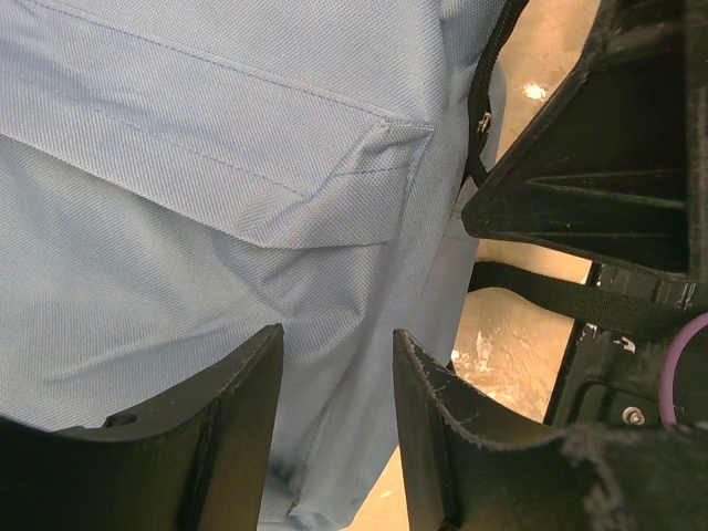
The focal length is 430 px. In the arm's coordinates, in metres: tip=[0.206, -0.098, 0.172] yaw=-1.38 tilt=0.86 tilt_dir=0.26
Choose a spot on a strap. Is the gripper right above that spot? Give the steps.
Strap: at (637, 318)
Where the gripper would land: (340, 336)
Gap right in the image: about 0.190 m
Gap up in the image: about -0.006 m, ignoring height (the point only appears above the landing spot because of the viewpoint)
Image right, in the arm's axes = (cos(yaw), sin(yaw)) = (cos(-1.38), sin(-1.38)) = (0.190, -0.982)
Image up, in the arm's axes = (-sin(yaw), cos(yaw)) = (0.982, 0.190)
Move = gap right * image right + gap up * image up = 0.190 * (0.190, -0.982) + (-0.006) * (0.982, 0.190) = (0.030, -0.188) m
Goal = tip + move = (0.206, -0.098) + (0.030, -0.188) = (0.236, -0.286) m
Length of the move = sqrt(0.030^2 + (-0.188)^2) = 0.190 m
Lined up (within 0.02 m)? 0.190 >= 0.02, so no
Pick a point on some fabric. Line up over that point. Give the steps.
Fabric: at (225, 168)
Where the gripper would land: (340, 336)
Gap right in the image: about -0.042 m
Gap up in the image: about 0.061 m
Image right, in the arm's axes = (cos(yaw), sin(yaw)) = (cos(-1.38), sin(-1.38)) = (0.190, -0.982)
Image up, in the arm's axes = (-sin(yaw), cos(yaw)) = (0.982, 0.190)
Move = gap right * image right + gap up * image up = -0.042 * (0.190, -0.982) + 0.061 * (0.982, 0.190) = (0.052, 0.053) m
Goal = tip + move = (0.206, -0.098) + (0.052, 0.053) = (0.258, -0.045) m
Length of the move = sqrt(0.052^2 + 0.053^2) = 0.074 m
Already lined up (within 0.02 m)? 0.074 >= 0.02, so no
